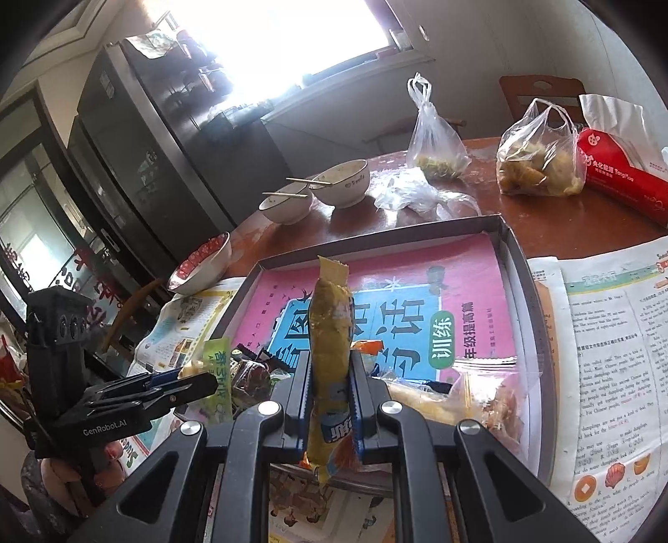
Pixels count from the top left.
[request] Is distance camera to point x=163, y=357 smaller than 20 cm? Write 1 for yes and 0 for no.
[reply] 0
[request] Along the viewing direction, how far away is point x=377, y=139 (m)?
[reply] It's roughly 1.052 m from the lens.
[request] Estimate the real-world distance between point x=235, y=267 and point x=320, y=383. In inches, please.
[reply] About 16.5 in.
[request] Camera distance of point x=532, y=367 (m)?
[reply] 0.122 m from the camera.
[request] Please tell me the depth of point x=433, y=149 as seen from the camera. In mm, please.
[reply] Approximately 350 mm.
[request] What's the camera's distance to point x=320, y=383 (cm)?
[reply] Somewhere near 10.2 cm.
